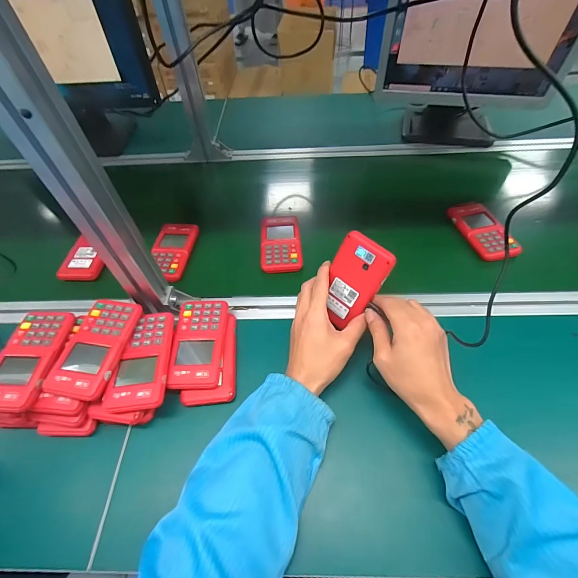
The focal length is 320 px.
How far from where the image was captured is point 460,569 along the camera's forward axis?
31.3cm

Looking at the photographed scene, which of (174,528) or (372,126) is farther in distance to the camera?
(372,126)

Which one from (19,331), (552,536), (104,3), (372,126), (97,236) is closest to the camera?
(552,536)

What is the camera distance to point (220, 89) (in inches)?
61.24

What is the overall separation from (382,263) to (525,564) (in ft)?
0.983

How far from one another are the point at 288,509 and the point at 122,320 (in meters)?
0.300

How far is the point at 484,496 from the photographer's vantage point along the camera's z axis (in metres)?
0.299

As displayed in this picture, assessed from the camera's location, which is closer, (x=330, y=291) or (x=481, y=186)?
(x=330, y=291)

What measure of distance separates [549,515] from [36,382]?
0.538 m

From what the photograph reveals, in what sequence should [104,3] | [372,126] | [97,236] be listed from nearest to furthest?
[97,236], [104,3], [372,126]

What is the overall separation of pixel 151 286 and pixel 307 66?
1.429 meters

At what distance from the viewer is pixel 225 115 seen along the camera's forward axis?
883 millimetres

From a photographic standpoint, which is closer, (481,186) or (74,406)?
(74,406)

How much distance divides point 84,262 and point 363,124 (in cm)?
72.0

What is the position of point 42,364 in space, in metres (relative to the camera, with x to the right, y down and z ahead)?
(-0.300, 0.092, 0.390)

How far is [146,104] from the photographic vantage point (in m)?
0.728

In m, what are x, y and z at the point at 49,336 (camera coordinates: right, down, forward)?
(-0.311, 0.062, 0.418)

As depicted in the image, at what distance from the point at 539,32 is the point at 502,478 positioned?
764mm

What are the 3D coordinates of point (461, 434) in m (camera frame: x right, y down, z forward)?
(0.171, 0.145, 0.320)

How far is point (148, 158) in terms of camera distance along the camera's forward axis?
0.772 m

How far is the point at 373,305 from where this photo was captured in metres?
0.412

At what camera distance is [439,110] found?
0.799 metres

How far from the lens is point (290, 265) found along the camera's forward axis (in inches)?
21.22
